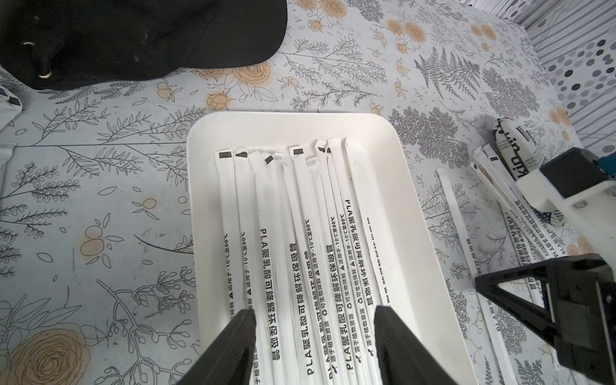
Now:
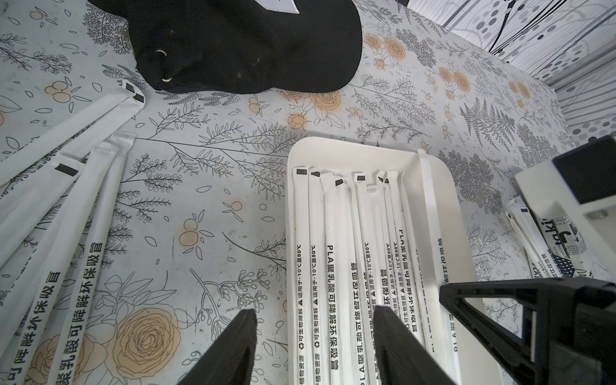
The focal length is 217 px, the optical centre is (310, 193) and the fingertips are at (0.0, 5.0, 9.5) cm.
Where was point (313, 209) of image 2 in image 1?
[242, 194]
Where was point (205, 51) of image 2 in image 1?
[71, 33]
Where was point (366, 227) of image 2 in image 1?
[306, 203]
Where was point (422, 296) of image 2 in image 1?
[377, 266]
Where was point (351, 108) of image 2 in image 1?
[283, 78]
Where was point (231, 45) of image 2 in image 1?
[115, 24]
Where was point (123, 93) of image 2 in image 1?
out of view
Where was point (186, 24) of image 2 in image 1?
[46, 5]
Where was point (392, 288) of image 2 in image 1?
[340, 263]
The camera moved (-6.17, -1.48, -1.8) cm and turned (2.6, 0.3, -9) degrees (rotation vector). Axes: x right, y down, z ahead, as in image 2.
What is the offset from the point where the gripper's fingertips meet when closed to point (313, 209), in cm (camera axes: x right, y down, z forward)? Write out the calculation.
In image 1: (242, 194)
Lens distortion: small
Without the rotation = (242, 194) rotated by (-2.6, -0.3, 9) degrees = (241, 193)
Disparity in x = 241 - 313 = -72 px
Pixels from centre = 241 - 310 = -69 px
Depth = (focal length × move right - pixels from centre × move ahead) / disparity = (217 × (-6.17) - (-69) × (-1.8)) / (-72) = (-1338.89 - 124.2) / (-72) = -1463.09 / (-72) = 20.3 cm
Right of the camera = (x - centre x) × depth / focal length = (313 - 310) × 20.3 / 217 = 0.3 cm
Down from the camera = (y - centre y) × depth / focal length = (209 - 193) × 20.3 / 217 = 1.5 cm
From the fingertips = (right, down, depth) - fingertips = (0.3, 1.5, 20.3) - (0.0, 5.0, 9.5) = (0.3, -3.5, 10.8) cm
If I closed now, would that point be between the fingertips? no
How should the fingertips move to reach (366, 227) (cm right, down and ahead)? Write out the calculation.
In image 1: (306, 203)
Lens distortion: small
Without the rotation = (306, 203) rotated by (-2.6, -0.3, 9) degrees = (303, 212)
Disparity in x = 303 - 366 = -63 px
Pixels from centre = 303 - 310 = -7 px
Depth = (focal length × move right - pixels from centre × move ahead) / disparity = (217 × (-6.17) - (-7) × (-1.8)) / (-63) = (-1338.89 - 12.6) / (-63) = -1351.49 / (-63) = 21.5 cm
Right of the camera ≈ 5.5 cm
Down from the camera ≈ 3.1 cm
From the fingertips = (right, down, depth) - fingertips = (5.5, 3.1, 21.5) - (0.0, 5.0, 9.5) = (5.5, -1.9, 12.0) cm
If I closed now, would that point be between the fingertips? no
